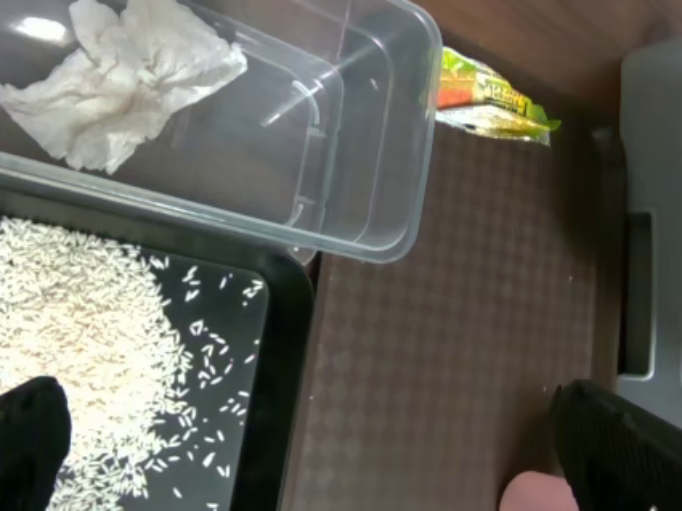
forward TCP travel left to the white tissue: 21.0 centimetres
the rice at <26, 301> from gripper fingertips: 21.7 centimetres
the white tissue lateral side vs the fingertips: Left
the white tissue offset above or below gripper aim (wrist camera): Up: 2.8 centimetres
